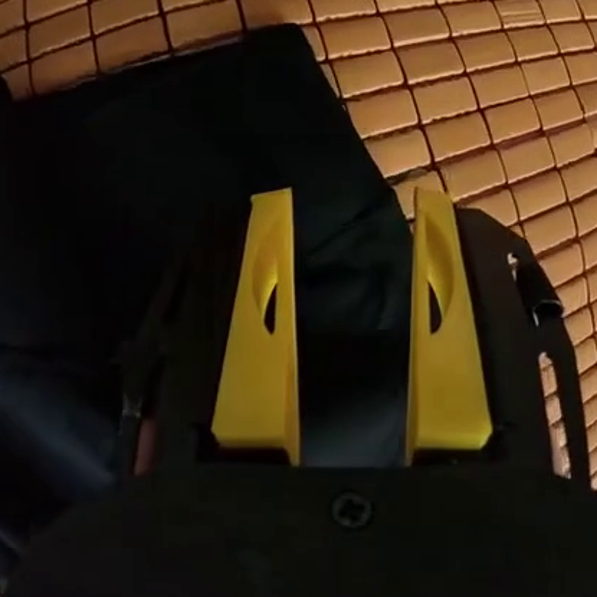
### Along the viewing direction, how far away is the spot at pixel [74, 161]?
about 0.164 metres

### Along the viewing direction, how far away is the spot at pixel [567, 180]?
about 0.192 metres

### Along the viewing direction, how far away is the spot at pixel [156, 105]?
about 0.164 metres

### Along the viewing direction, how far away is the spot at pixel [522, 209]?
about 0.191 metres

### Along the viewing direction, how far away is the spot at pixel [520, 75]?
about 0.181 metres

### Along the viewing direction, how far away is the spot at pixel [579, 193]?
about 0.193 metres

